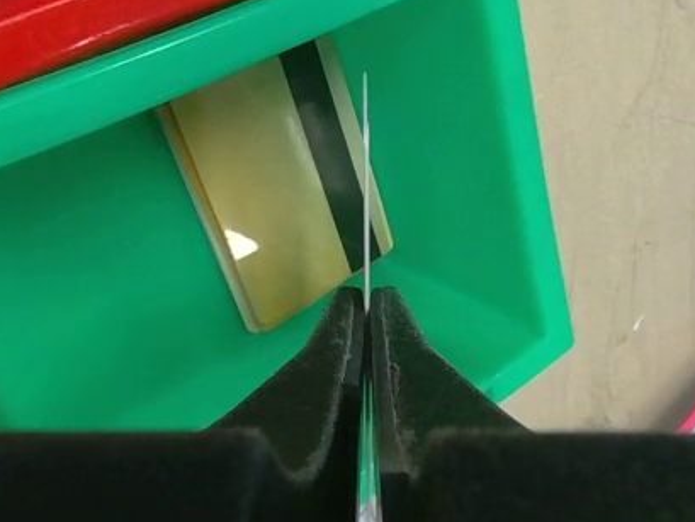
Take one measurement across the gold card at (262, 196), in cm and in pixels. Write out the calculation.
Actual span ≈ 5.4 cm
Edge pixels: (204, 221), (362, 155)
Apparent span = sqrt((362 - 204)^2 + (221 - 155)^2) = 171 px
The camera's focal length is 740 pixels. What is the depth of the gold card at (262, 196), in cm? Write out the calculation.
Depth = focal length * actual span / apparent span = 740 * 5.4 / 171 = 23.4 cm
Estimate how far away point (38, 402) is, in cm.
20.6
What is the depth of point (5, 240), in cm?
19.2
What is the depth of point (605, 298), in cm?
34.4
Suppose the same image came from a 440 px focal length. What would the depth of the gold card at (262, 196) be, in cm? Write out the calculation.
Depth = focal length * actual span / apparent span = 440 * 5.4 / 171 = 13.9 cm
